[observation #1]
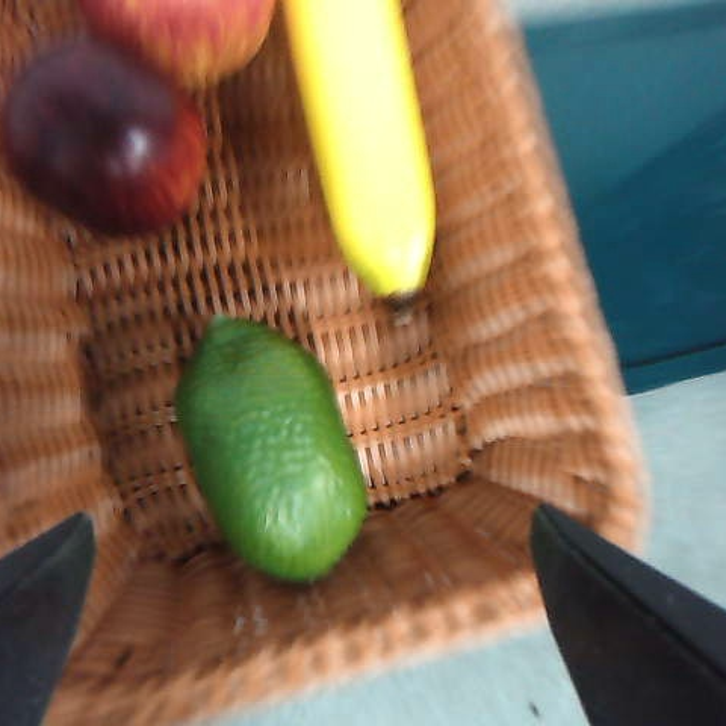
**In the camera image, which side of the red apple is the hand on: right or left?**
right

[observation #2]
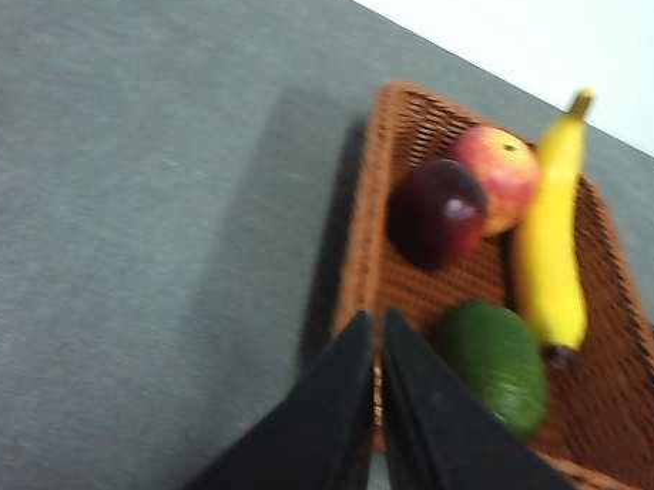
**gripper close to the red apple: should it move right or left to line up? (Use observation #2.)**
right

